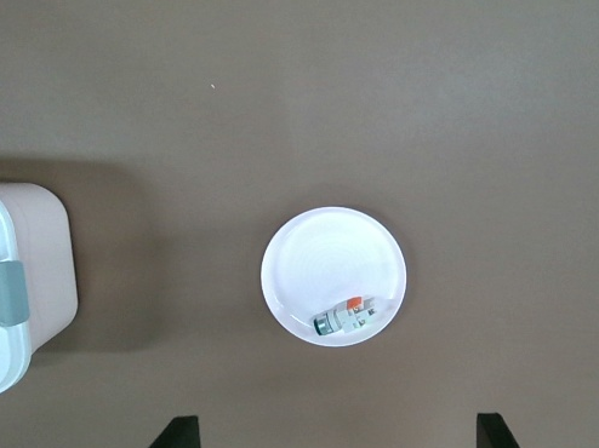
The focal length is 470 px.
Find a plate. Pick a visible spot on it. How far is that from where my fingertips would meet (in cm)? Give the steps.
Where the fingertips would meet: pixel (339, 423), depth ≈ 16.4 cm
Plate: pixel (334, 256), depth ≈ 60.2 cm
Forward = object depth - fingertip depth = 60.2 - 16.4 = 43.8 cm
Right of the fingertips ≈ -3.5 cm
Down from the fingertips ≈ -5.5 cm
Total distance = sqrt(forward^2 + right^2 + down^2) = sqrt(43.8^2 + (-3.5)^2 + (-5.5)^2) = 44.3 cm
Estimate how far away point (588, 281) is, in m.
0.613
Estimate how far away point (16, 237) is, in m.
0.472
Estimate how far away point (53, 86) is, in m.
0.565
